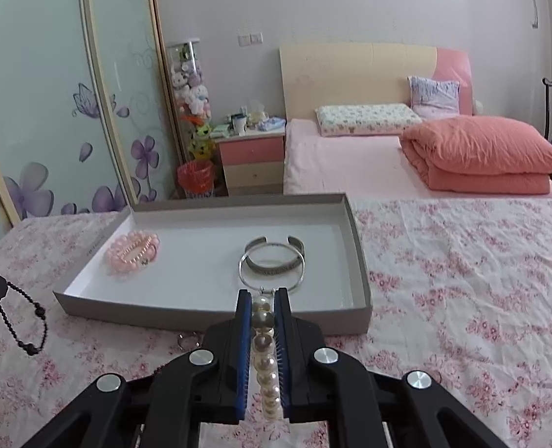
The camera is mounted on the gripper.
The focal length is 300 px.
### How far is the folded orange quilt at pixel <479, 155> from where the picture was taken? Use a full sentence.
In camera coordinates, the folded orange quilt at pixel <479, 155> has a depth of 942 millimetres.

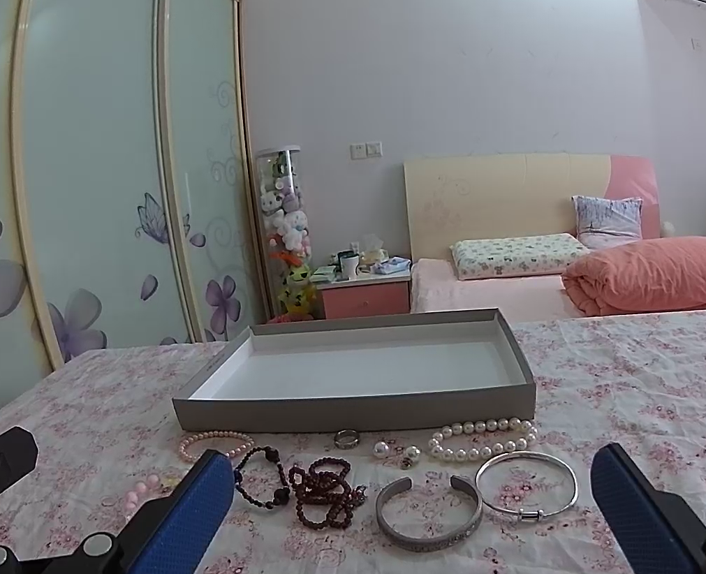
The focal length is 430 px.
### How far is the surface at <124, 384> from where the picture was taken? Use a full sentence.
In camera coordinates, the surface at <124, 384> has a depth of 516 millimetres.

